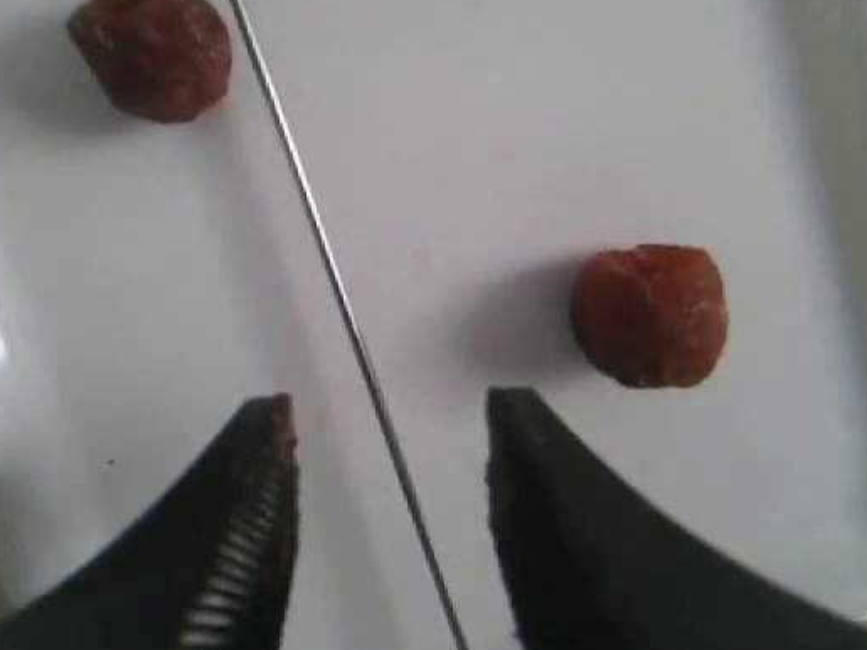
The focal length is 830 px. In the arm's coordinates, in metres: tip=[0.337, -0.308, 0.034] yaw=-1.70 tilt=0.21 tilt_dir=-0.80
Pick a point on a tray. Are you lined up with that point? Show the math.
Tray: pixel (549, 69)
Where the gripper would land: (354, 349)
Error right in the image ≈ 0.038 m
Error up in the image ≈ 0.054 m
Image right, in the arm's axes = (cos(yaw), sin(yaw)) = (cos(-1.70), sin(-1.70)) = (-0.129, -0.992)
Image up, in the arm's axes = (-sin(yaw), cos(yaw)) = (0.992, -0.129)
Move = error right × image right + error up × image up = 0.038 × (-0.129, -0.992) + 0.054 × (0.992, -0.129) = (0.049, -0.045) m
New position = tip + move = (0.337, -0.308) + (0.049, -0.045) = (0.386, -0.353) m
Distance to move = √(0.049² + (-0.045)²) = 0.067 m
Lined up (within 0.02 m)? 0.067 ≥ 0.02, so no
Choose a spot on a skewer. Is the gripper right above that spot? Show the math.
Skewer: pixel (319, 228)
Where the gripper would land: (354, 349)
Error right in the image ≈ -0.007 m
Error up in the image ≈ 0.024 m
Image right, in the arm's axes = (cos(yaw), sin(yaw)) = (cos(-1.70), sin(-1.70)) = (-0.129, -0.992)
Image up, in the arm's axes = (-sin(yaw), cos(yaw)) = (0.992, -0.129)
Move = error right × image right + error up × image up = -0.007 × (-0.129, -0.992) + 0.024 × (0.992, -0.129) = (0.025, 0.004) m
New position = tip + move = (0.337, -0.308) + (0.025, 0.004) = (0.362, -0.304) m
Distance to move = √(0.025² + 0.004²) = 0.025 m
Lined up (within 0.02 m)? 0.025 ≥ 0.02, so no
